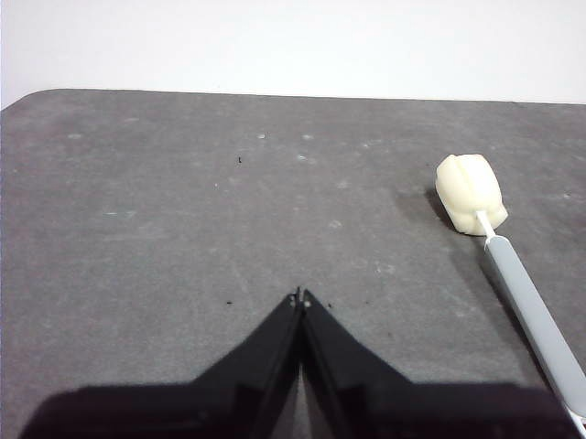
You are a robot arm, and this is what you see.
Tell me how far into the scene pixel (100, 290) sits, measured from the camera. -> 29.7 centimeters
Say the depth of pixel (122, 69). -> 67.5 centimeters
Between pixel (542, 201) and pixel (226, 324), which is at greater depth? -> pixel (542, 201)
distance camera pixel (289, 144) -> 54.7 centimeters
